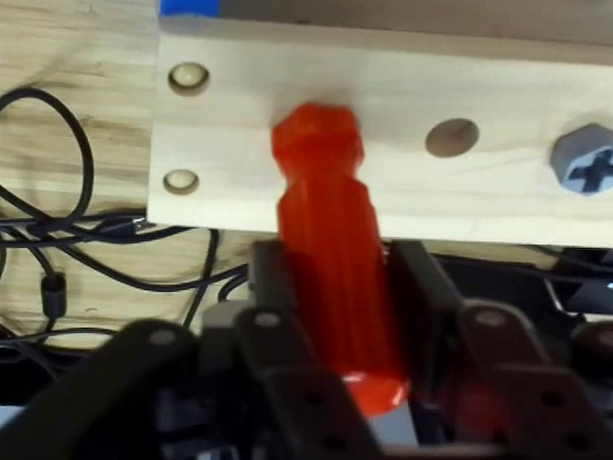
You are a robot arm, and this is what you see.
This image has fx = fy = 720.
Under 20 cm from the camera, the spot at column 25, row 283?
=> no
What is the direct line distance between the spot at column 79, row 246 and the spot at column 397, row 370? In cm, please. Tell me briefly.
=> Looks like 29.6 cm.
Not the pixel distance, the real one: how far is the spot at column 126, row 258 from the spot at column 590, row 12? In cm, please. Tell me briefly.
=> 26.7 cm
How far does the spot at column 79, row 246 lie from the point of view of this shot? In cm, please. Tell me briefly.
=> Around 40.0 cm.
From this vantage point, how far off is the spot at column 590, row 12? In cm, please. Tell me briefly.
=> It's 31.7 cm away.
What's the depth of the spot at column 397, row 370 in this frame? In cm, please. Tell me briefly.
=> Depth: 14.5 cm.
